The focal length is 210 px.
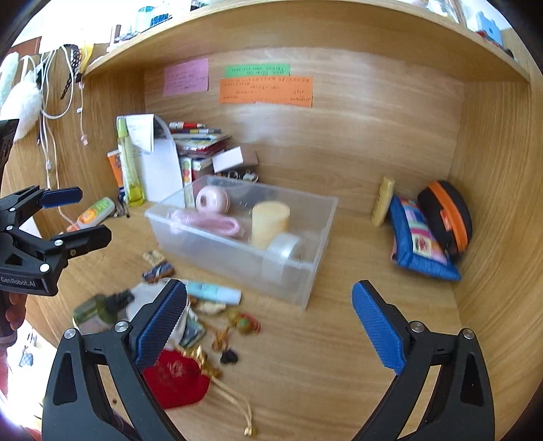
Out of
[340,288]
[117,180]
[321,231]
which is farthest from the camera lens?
[117,180]

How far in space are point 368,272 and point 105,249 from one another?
46.5 cm

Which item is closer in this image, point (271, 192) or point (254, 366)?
point (254, 366)

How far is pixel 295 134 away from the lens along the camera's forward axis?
405mm

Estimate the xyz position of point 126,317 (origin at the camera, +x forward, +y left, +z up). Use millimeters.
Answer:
(181, 160, -104)

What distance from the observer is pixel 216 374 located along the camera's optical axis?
16.3cm

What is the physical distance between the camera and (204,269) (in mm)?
293

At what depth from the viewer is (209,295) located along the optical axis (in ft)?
0.781

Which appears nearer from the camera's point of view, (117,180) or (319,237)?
(319,237)

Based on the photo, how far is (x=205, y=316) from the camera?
22.8cm

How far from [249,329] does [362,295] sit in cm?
15.2

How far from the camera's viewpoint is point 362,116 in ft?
1.109

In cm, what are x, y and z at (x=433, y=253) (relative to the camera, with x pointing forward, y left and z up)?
(24.2, -25.0, -4.3)

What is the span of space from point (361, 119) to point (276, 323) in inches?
15.00

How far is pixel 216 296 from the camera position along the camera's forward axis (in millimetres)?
239

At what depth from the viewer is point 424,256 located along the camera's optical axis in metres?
0.241

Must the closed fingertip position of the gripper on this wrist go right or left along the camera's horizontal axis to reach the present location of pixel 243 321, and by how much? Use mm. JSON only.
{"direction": "left", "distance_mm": 28}

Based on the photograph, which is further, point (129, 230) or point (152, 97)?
point (152, 97)

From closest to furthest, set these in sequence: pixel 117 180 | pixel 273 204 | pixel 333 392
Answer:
pixel 333 392 < pixel 273 204 < pixel 117 180

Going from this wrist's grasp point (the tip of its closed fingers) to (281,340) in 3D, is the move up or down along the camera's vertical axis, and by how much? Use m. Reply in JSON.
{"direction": "down", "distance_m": 0.091}

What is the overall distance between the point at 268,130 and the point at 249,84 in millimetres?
112

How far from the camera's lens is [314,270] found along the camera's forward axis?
0.646 feet

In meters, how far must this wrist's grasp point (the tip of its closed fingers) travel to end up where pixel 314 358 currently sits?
0.129

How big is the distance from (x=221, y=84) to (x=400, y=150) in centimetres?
41.1

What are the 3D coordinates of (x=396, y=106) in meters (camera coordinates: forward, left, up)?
(0.298, -0.245, 0.229)

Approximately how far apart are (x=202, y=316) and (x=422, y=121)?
0.496m

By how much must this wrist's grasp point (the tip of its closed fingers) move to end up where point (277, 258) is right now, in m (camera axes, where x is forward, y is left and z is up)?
(0.081, -0.008, 0.003)
